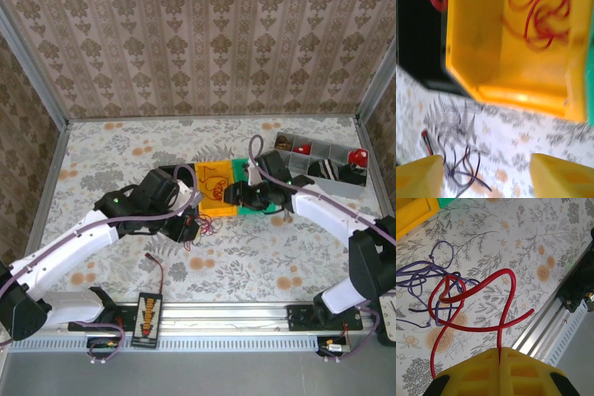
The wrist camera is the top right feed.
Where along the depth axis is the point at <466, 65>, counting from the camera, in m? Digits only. 0.172
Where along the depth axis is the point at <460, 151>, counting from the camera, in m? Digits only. 0.285
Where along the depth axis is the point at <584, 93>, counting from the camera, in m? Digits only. 0.108
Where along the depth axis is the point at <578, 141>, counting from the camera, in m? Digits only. 0.172
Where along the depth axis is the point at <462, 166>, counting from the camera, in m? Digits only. 0.286
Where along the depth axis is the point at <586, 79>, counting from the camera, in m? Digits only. 0.097
